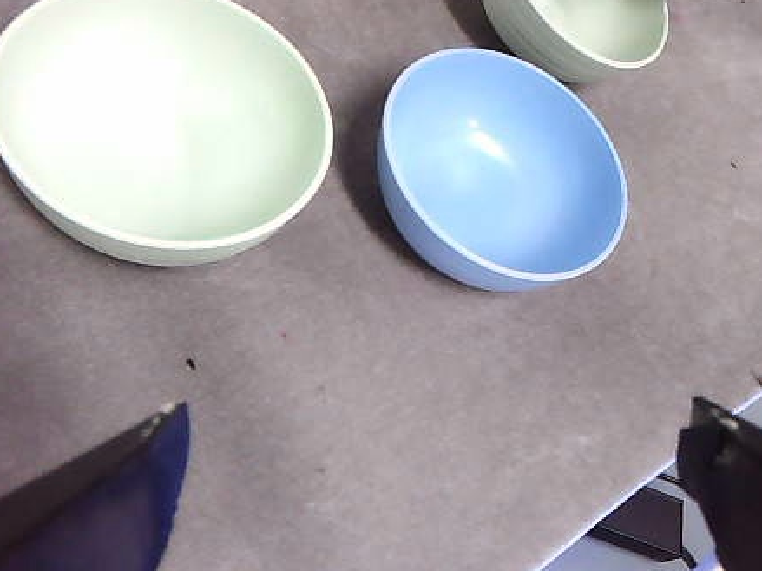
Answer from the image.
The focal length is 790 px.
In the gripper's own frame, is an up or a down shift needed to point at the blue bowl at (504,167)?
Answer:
Down.
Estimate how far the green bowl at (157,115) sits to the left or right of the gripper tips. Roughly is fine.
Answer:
134 millimeters to the left.
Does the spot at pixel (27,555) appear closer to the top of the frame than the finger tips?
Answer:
No.
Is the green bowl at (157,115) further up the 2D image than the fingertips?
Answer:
Yes.
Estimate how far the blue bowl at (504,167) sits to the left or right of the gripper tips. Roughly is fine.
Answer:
37 millimeters to the right.
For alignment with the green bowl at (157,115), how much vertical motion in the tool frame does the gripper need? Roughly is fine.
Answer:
8 millimeters up.
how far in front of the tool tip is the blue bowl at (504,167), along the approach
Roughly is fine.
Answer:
326 millimeters.
